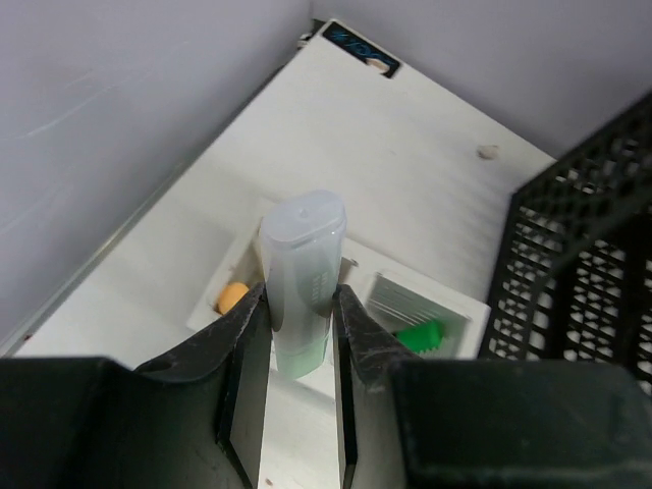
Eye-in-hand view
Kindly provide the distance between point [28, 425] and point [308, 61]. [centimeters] ~54 cm
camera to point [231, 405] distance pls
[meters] ~0.08 m
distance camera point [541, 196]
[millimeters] ~414 mm
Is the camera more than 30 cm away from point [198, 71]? yep
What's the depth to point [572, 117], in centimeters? ~47 cm
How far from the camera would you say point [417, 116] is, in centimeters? ~50 cm
